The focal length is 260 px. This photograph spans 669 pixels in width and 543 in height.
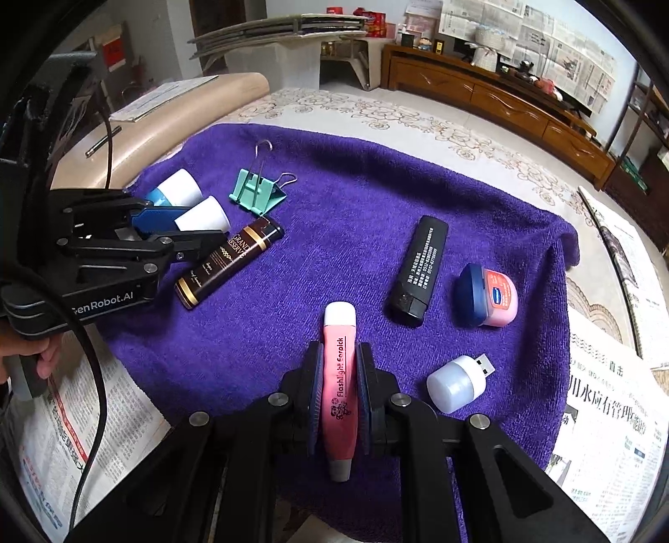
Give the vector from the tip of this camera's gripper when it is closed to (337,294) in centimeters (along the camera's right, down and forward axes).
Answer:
(-0.2, -3.2, 1.5)

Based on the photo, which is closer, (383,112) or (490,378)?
(490,378)

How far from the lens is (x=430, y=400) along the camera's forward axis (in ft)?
0.37

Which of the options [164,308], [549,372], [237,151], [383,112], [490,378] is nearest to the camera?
[549,372]

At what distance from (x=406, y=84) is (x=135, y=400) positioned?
206.9 cm

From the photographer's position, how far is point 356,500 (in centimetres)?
8.8

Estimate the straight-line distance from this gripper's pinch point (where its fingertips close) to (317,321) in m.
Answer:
0.02

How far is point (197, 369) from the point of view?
12.1 cm

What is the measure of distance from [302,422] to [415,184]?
0.17 metres

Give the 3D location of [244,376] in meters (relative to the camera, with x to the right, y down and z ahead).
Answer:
(-0.049, 0.047, 0.121)

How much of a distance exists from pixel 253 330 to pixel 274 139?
16.6 centimetres

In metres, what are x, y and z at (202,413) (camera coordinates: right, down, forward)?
(-0.042, 0.039, 0.064)

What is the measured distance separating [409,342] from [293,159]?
0.17 m

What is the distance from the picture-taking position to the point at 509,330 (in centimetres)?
13.1

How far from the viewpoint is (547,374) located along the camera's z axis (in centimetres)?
9.2

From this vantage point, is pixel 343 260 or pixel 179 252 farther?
pixel 343 260

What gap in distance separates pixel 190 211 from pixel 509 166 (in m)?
0.34

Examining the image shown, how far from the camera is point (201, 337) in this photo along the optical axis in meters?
0.13

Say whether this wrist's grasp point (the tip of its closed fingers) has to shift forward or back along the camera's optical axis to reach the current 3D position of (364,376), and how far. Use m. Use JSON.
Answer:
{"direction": "back", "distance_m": 0.037}

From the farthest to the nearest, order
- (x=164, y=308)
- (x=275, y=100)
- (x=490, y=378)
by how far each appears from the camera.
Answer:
(x=275, y=100) > (x=164, y=308) > (x=490, y=378)

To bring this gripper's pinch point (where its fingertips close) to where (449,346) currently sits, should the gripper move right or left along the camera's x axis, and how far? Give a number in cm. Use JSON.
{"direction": "right", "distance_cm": 5.9}

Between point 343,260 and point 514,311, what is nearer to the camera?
point 514,311

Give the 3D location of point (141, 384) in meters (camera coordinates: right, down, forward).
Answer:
(-0.090, 0.045, 0.085)

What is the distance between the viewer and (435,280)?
148mm

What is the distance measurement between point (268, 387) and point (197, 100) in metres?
0.41

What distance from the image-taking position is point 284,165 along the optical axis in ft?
0.67

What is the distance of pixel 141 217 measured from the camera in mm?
127
